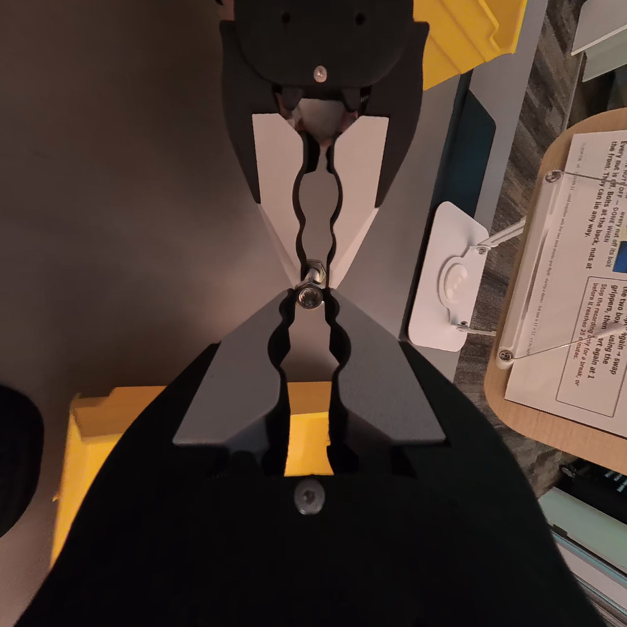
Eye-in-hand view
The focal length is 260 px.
> Based on this photo, what's the distance between the nut near (308, 300) and the printed sheet near (576, 271)? Round it.
approx 11 inches
> What's the z-distance of the spot at pixel (326, 118) from the camera? Round it.
I'd estimate 6 inches.
> how far away is the printed sheet near (576, 271) from the camera in this shot
Round it.
Depth: 10 inches.
> Give the depth of the white stand near (441, 281) relative to the camera. Round it.
Roughly 16 inches.
> Say the depth of the nut near (308, 300). Round it.
Around 6 inches.
